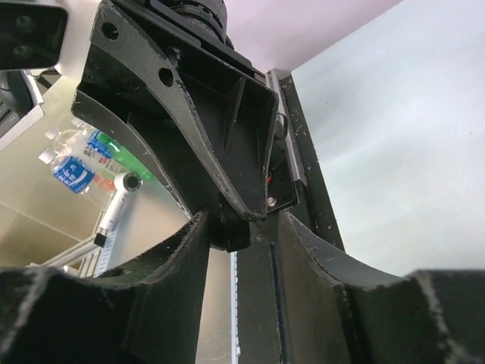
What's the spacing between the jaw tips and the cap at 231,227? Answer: 8 mm
